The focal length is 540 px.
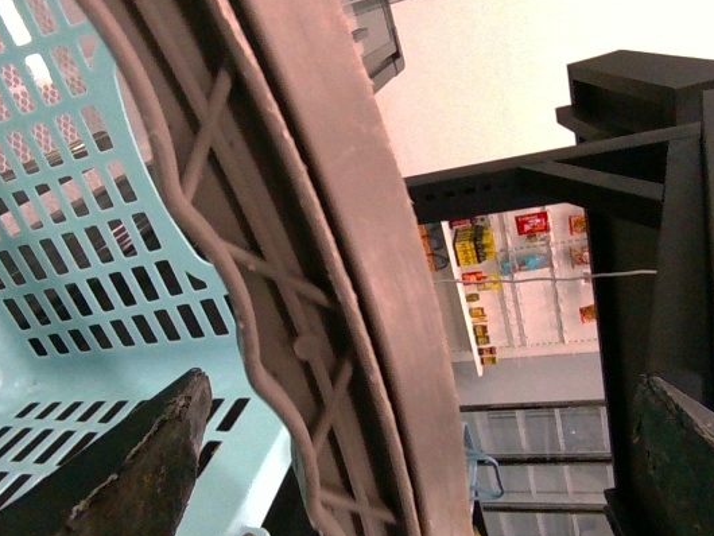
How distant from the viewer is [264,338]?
0.069 metres

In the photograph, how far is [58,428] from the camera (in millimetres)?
306

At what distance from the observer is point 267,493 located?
241 millimetres

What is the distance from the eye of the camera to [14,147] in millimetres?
284

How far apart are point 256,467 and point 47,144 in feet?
0.649

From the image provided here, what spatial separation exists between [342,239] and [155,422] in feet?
0.141

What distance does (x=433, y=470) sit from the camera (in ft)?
0.254

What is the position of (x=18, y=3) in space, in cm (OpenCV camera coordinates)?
(-15.2, -11.9, 24.6)

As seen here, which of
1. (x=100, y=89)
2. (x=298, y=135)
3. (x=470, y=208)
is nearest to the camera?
(x=298, y=135)

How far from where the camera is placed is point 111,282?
309 millimetres

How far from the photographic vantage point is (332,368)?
0.234ft

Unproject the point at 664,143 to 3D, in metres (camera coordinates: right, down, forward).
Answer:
(0.330, -0.134, 0.564)

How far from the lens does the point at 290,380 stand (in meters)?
0.070

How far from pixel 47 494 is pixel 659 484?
9.6 cm

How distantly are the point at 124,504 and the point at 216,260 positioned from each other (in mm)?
37

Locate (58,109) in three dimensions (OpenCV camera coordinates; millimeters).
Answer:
(-146, -77, 267)

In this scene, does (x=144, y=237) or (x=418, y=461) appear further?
(x=144, y=237)

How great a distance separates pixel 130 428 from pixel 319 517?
0.032 meters

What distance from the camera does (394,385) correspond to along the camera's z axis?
0.234 feet

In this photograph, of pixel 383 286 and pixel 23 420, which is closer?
pixel 383 286

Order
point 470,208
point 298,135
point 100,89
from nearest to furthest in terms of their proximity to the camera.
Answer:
point 298,135, point 100,89, point 470,208
